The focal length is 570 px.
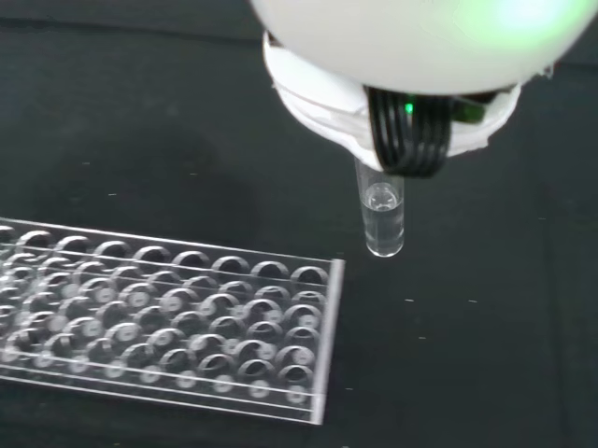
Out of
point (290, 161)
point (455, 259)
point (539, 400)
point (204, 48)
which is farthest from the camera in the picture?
point (204, 48)

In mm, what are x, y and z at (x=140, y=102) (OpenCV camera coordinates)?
(-138, -106, 492)

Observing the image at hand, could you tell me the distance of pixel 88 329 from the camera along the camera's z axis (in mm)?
387

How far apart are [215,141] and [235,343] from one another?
0.175 meters

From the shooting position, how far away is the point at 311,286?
406 millimetres

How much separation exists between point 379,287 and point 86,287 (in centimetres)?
20.6

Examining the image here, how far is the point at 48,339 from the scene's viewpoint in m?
0.384

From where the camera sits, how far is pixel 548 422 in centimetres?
36.2

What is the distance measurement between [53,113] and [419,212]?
1.030 feet

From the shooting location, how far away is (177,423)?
1.181 ft

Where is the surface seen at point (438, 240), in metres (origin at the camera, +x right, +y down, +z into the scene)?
(0.102, 0.012, 0.427)

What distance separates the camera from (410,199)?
44.5cm

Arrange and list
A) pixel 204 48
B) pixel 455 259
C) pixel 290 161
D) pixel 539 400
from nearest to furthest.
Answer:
pixel 539 400 → pixel 455 259 → pixel 290 161 → pixel 204 48

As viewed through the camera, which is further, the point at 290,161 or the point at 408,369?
the point at 290,161

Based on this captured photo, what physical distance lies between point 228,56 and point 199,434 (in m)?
0.328

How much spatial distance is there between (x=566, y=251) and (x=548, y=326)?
0.063m

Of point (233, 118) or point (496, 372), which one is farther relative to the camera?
point (233, 118)

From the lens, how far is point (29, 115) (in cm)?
48.3

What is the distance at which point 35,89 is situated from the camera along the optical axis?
19.60 inches

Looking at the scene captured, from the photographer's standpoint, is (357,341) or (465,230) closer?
(357,341)

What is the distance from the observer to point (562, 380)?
14.79 inches

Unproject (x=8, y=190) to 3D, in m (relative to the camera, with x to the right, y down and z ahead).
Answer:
(-0.226, -0.026, 0.445)

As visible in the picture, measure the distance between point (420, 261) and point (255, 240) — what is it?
12.2cm
